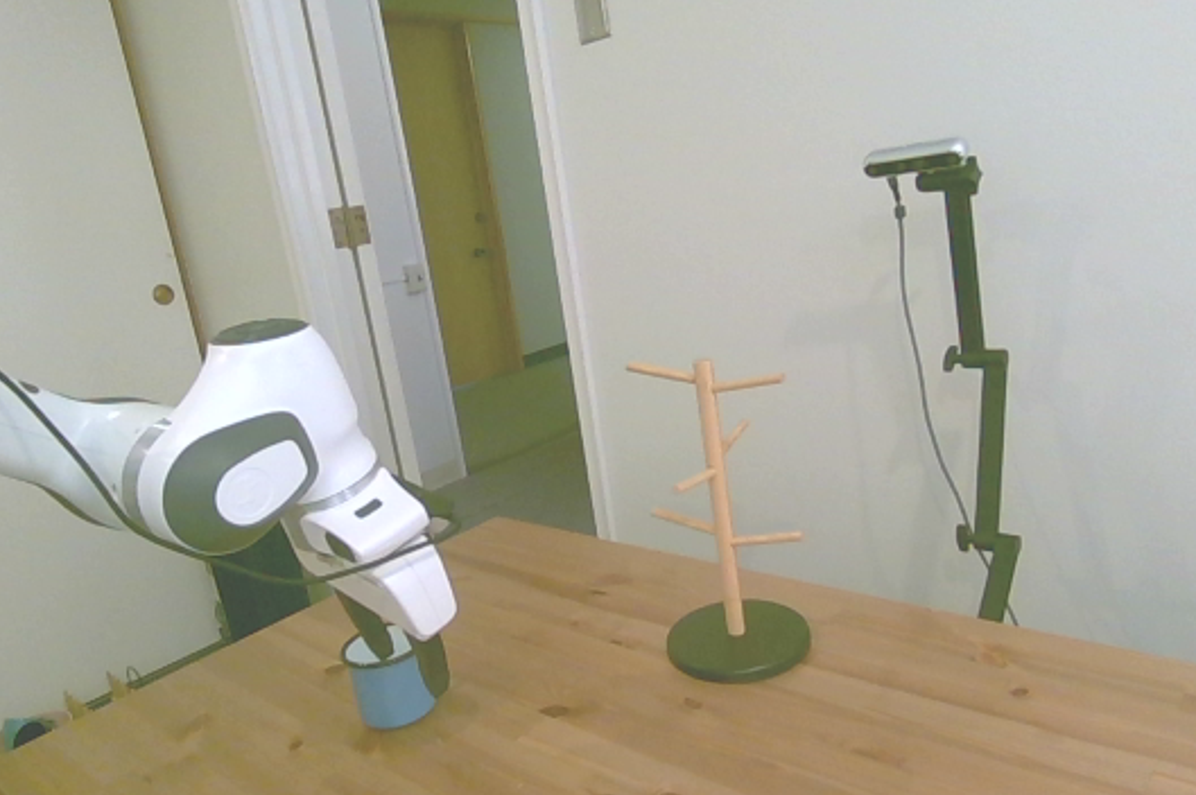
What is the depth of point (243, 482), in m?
0.59
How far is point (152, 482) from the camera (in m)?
0.57
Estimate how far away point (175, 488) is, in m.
0.57
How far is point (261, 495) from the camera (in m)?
0.60
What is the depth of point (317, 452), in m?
0.65
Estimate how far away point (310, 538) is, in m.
0.68
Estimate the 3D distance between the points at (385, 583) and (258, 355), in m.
0.19
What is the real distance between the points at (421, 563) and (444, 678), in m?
0.15
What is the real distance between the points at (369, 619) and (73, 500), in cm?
27.3
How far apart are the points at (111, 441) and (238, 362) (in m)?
0.10
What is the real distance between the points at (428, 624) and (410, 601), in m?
0.03
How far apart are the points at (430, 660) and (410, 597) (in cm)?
10.5
